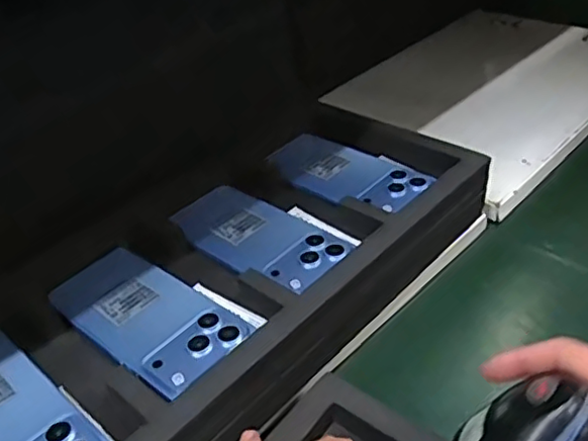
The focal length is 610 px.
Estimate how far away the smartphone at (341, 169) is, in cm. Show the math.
Edge pixels: (271, 153), (417, 197)
True size across the line of sight ≈ 13.7 cm
Size in pixels = √((417 − 271)² + (197 − 153)²) = 152 px
Distance = focal length × true size ÷ size in pixels = 610 × 13.7 ÷ 152 = 55.0 cm
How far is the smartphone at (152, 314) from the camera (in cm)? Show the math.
Edge pixels: (84, 268), (212, 366)
True size across the line of sight ≈ 11.4 cm
Size in pixels = √((212 − 84)² + (366 − 268)²) = 161 px
Distance = focal length × true size ÷ size in pixels = 610 × 11.4 ÷ 161 = 43.2 cm
